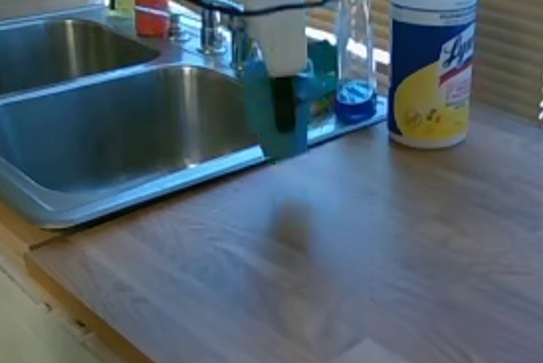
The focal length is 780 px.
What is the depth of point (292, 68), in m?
0.700
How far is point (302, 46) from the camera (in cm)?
69.0
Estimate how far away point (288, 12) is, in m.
0.675
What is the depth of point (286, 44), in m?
0.686
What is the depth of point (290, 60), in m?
0.694
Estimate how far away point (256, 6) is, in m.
0.669
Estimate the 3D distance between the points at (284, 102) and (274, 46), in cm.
12.6
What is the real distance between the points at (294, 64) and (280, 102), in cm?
11.4
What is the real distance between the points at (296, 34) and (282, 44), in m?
0.015
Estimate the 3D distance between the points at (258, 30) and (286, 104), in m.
0.140
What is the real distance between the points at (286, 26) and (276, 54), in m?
0.026
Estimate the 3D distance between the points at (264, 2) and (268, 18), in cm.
1.3
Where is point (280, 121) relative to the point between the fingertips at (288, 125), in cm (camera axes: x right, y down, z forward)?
-0.7, -0.2, -1.5
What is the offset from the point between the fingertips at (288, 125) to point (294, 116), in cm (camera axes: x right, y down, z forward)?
0.8, -0.8, -1.6
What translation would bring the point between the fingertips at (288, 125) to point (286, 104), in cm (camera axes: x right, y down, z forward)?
0.1, -1.8, -2.9
